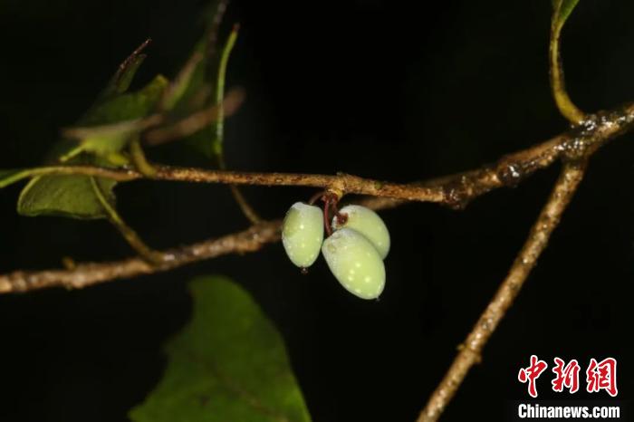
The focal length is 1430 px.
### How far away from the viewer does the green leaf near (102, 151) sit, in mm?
I'd say 260mm.

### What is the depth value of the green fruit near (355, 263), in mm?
Estimated at 272mm.

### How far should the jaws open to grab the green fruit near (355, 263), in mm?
About 9mm across.

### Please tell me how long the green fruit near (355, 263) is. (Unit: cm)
Roughly 1.5cm at its longest.

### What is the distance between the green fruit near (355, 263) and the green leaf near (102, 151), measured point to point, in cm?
Approximately 5.2cm.

